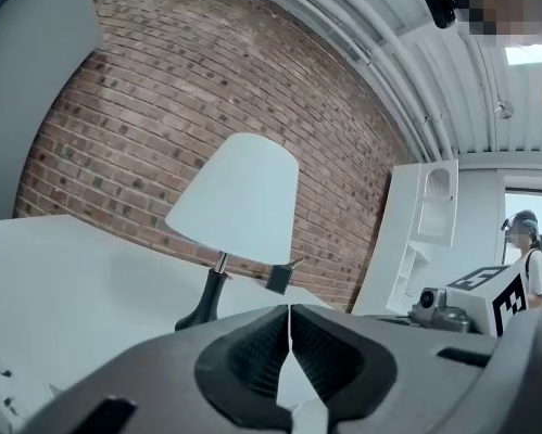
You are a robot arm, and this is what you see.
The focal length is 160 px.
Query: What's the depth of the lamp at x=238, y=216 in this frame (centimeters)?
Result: I'd estimate 19.6 centimeters.
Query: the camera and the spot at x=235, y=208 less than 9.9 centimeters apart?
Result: nope
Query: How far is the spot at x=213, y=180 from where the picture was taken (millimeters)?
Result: 212 millimeters, roughly.
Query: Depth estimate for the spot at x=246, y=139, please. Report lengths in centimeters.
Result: Approximately 23.3 centimeters.
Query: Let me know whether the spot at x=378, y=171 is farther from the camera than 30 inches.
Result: yep
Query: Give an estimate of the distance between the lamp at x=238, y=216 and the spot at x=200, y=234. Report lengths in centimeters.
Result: roughly 4.9 centimeters
